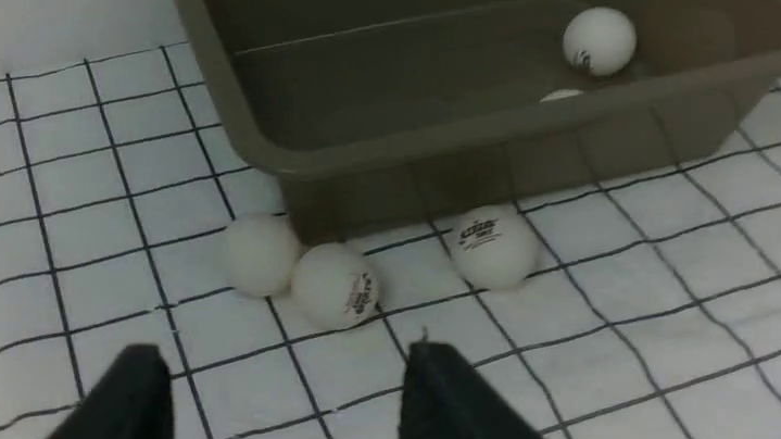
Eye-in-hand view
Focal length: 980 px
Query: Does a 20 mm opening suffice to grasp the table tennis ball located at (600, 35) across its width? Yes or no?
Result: No
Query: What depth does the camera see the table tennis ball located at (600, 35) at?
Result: 0.557 m
